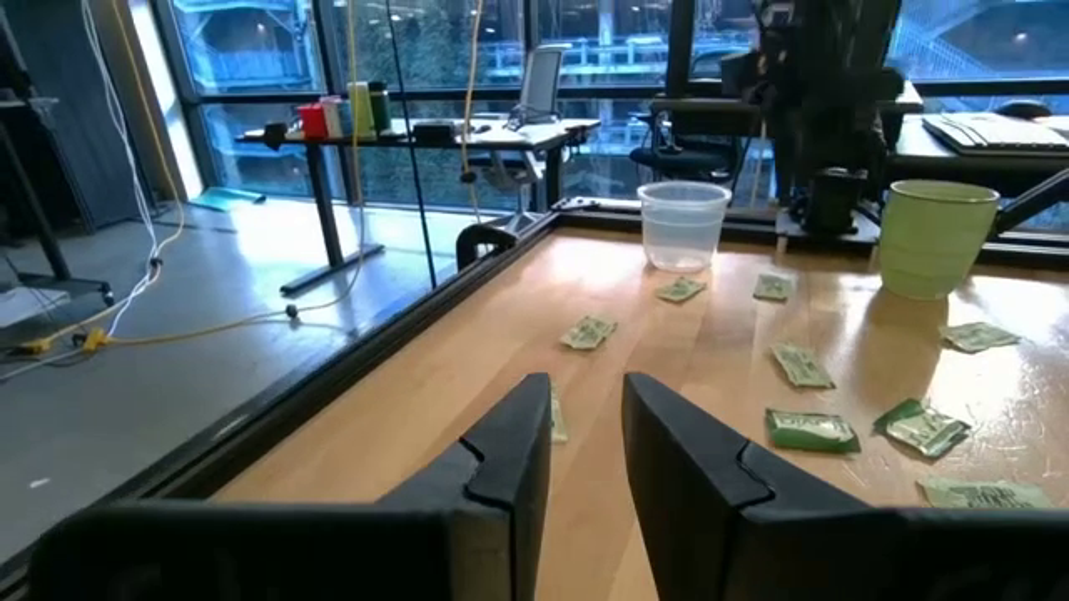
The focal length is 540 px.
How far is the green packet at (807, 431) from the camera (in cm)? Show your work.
Real span: about 5.5 cm
Endpoints: (768, 428), (856, 435)
Apparent span = sqrt((856 - 768)^2 + (435 - 428)^2) = 88 px
Distance = focal length * real span / apparent span = 540 * 5.5 / 88 = 33.8 cm
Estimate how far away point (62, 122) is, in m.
3.79
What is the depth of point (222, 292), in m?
3.00
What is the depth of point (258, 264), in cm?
338.9
